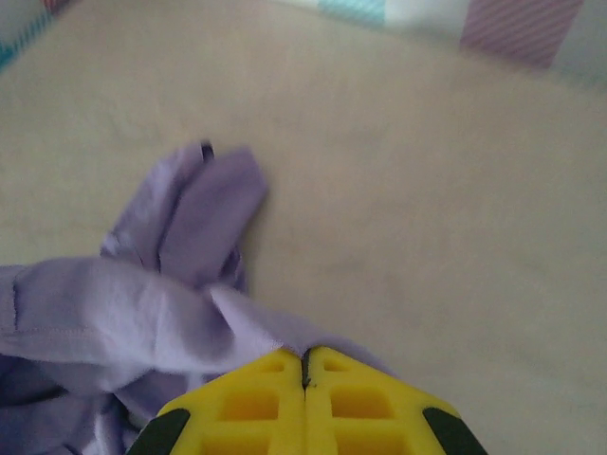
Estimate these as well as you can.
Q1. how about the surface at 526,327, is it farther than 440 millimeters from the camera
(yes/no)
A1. No

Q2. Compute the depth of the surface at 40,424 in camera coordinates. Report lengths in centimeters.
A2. 26.2 centimeters

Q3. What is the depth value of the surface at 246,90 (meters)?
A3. 0.415 meters

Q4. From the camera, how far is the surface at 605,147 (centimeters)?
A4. 30.8 centimeters

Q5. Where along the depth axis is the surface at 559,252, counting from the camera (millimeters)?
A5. 283 millimeters

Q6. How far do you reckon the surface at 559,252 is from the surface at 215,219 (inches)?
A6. 10.9 inches

